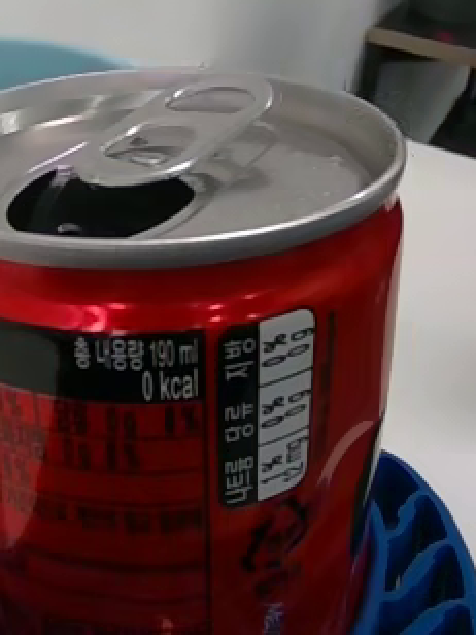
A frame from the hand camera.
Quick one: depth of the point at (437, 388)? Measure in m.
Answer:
About 0.557 metres
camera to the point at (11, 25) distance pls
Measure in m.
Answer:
About 0.571 metres
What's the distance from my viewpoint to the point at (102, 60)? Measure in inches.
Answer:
About 15.3 inches
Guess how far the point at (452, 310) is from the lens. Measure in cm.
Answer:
About 62.4 centimetres
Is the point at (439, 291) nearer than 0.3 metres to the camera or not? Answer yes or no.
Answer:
No
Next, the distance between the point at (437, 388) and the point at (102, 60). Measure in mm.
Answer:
About 313 millimetres
